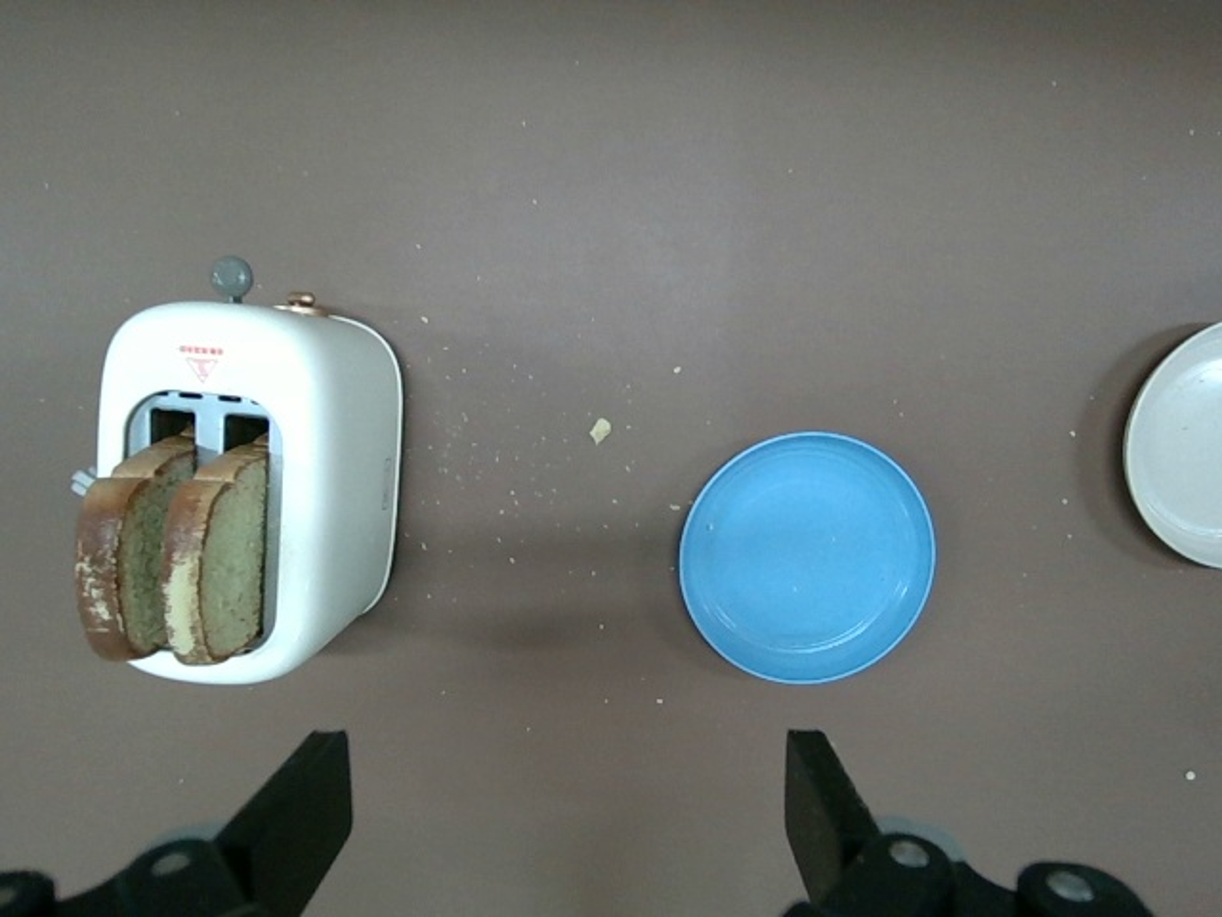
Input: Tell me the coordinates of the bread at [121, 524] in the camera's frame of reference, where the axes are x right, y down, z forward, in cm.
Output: -24.0, 2.8, 35.4
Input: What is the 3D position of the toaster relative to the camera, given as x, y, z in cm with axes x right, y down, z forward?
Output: -17.9, -5.2, 40.7
